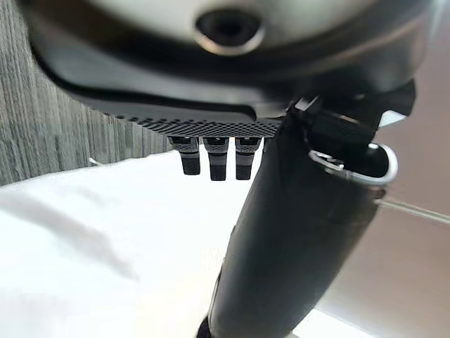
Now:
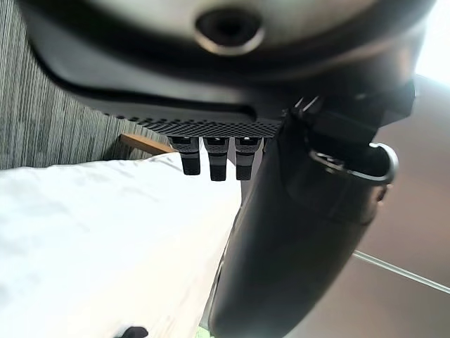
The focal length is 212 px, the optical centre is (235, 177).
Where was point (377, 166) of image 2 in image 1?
on the gripper
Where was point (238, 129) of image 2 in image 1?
on the gripper
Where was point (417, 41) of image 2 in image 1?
on the gripper
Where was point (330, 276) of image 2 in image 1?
on the gripper
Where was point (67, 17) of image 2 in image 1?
on the gripper
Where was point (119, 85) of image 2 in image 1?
on the gripper
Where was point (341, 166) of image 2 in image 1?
on the gripper
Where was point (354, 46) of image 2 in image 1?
on the gripper
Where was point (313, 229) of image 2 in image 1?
on the gripper
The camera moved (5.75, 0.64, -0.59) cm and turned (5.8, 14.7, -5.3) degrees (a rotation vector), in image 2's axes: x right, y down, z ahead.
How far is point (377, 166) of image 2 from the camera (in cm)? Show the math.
In image 1: it moves with the camera, so can't triangulate
Depth ≈ 5.7 cm
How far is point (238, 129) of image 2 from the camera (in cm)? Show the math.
In image 1: it moves with the camera, so can't triangulate
Depth ≈ 8.3 cm
